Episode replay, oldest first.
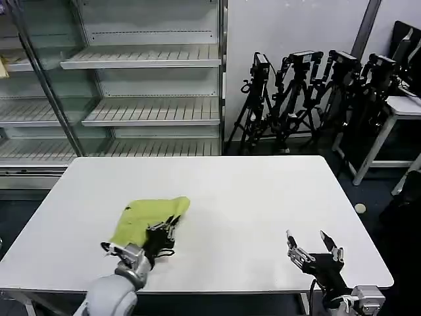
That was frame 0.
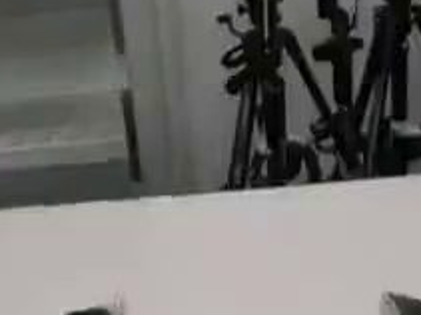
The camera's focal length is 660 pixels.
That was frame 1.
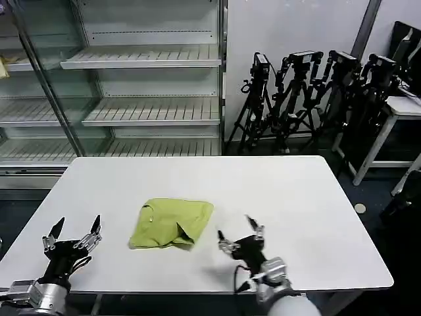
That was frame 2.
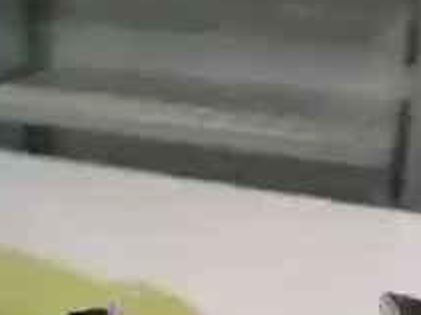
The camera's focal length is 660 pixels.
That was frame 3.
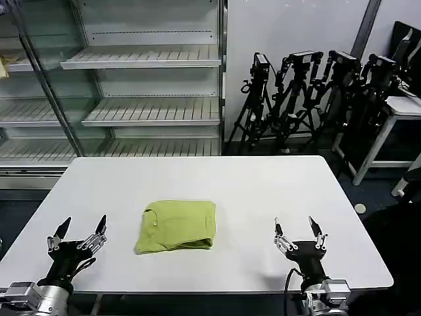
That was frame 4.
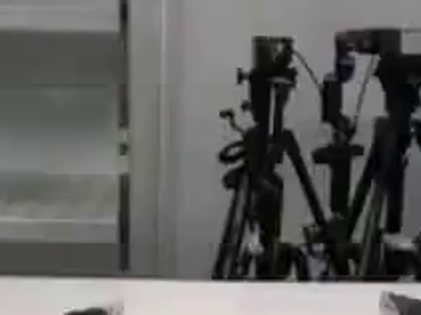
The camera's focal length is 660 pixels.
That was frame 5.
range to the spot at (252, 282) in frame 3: 0.50 m
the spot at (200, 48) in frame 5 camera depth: 1.65 m
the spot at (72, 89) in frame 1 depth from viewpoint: 1.57 m
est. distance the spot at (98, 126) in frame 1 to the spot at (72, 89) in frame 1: 0.30 m
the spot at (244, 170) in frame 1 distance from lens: 1.29 m
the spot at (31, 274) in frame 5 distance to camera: 1.52 m
